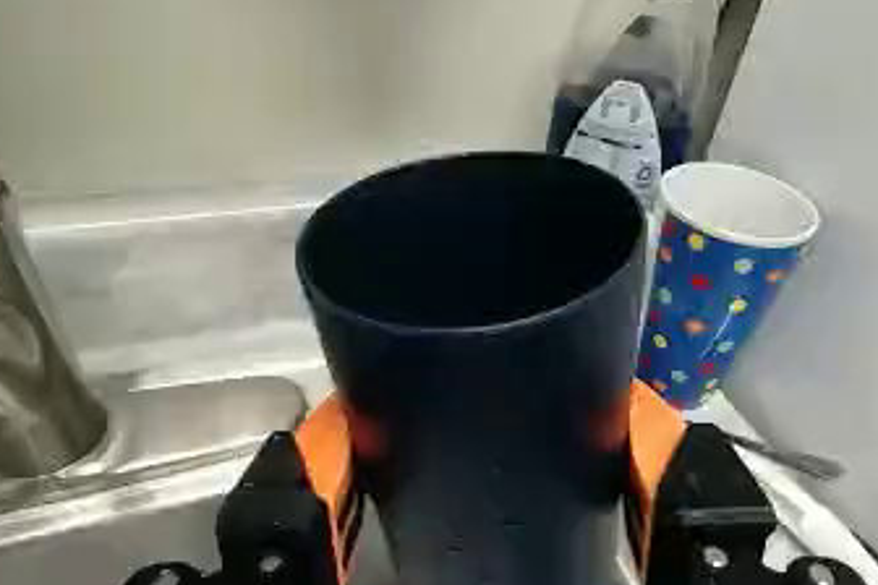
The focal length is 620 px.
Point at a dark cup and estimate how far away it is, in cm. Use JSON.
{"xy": [471, 283], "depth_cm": 18.4}
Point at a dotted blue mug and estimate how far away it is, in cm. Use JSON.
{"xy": [738, 225], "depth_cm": 34.6}
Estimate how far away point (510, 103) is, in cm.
42.8
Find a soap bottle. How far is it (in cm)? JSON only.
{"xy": [633, 74], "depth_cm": 36.0}
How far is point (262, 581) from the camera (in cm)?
11.7
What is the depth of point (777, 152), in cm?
37.7
